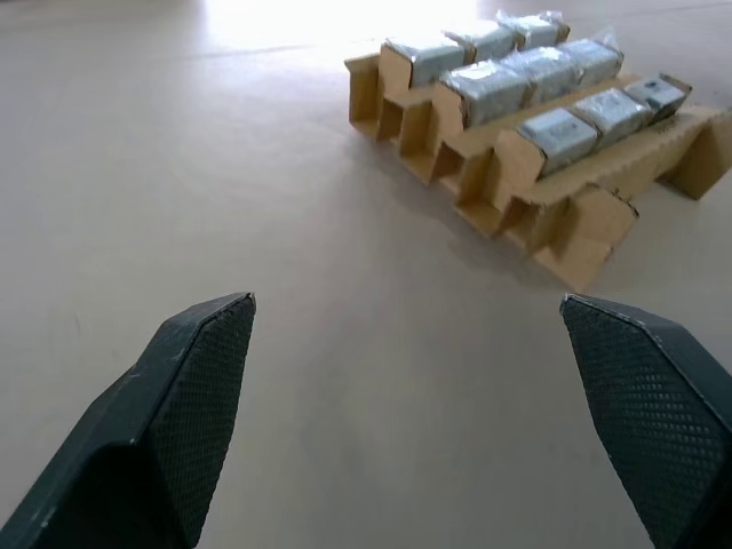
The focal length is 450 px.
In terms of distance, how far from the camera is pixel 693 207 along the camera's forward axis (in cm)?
25.1

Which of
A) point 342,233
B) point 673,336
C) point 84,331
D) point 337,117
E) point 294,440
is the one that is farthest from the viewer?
point 337,117

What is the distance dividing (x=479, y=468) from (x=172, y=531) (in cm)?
8.6

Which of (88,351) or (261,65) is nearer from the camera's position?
(88,351)

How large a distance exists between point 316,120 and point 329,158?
1.37 inches

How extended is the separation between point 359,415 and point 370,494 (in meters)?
0.023

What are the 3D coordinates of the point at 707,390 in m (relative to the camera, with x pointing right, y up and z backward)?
(0.046, -0.016, -0.061)

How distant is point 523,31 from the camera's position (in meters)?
0.272

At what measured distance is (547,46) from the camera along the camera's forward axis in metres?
0.287

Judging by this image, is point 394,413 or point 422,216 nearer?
point 394,413

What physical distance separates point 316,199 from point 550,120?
0.114 metres

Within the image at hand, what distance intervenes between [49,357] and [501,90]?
21.5 centimetres

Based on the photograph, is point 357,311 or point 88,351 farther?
point 357,311

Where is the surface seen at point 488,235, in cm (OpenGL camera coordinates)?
(5.4, 1.9, -20.7)

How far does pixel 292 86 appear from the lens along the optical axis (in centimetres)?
26.7

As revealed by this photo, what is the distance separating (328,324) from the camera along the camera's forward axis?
155 millimetres

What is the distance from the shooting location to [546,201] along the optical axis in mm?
188

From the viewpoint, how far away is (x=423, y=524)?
11.3 centimetres

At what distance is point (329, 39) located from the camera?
322 mm

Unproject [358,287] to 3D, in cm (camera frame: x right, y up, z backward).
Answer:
(-0.4, -0.4, -17.1)

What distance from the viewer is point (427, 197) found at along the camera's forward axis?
8.56 inches

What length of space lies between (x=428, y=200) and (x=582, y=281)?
78mm

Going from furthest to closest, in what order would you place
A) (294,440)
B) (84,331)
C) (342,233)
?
(342,233) > (84,331) > (294,440)
